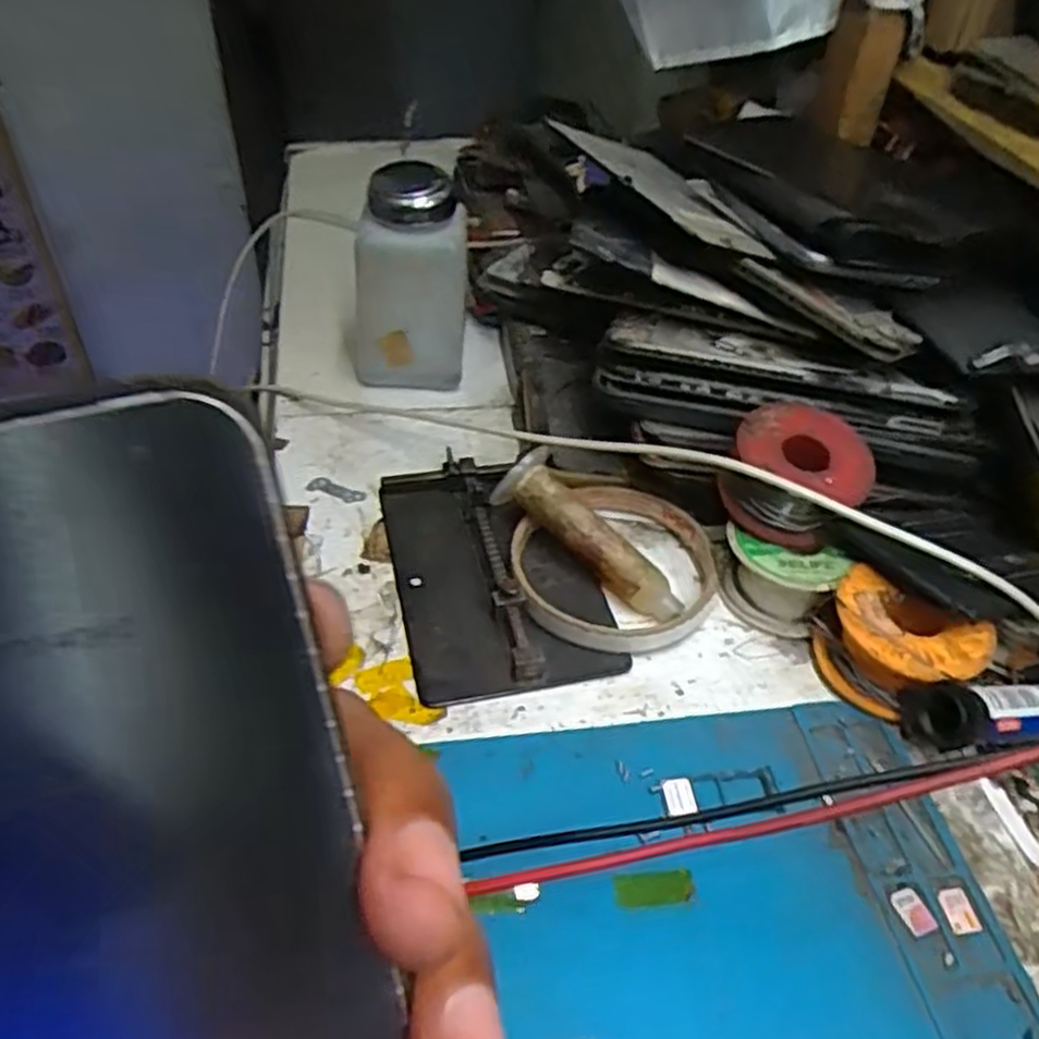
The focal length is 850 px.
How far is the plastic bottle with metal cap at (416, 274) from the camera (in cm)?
41.7
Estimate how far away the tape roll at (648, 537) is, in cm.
34.2
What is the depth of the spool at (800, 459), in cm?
33.3
